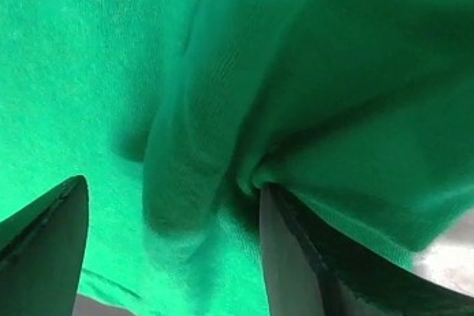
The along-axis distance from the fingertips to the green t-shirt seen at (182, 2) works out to 12 mm.
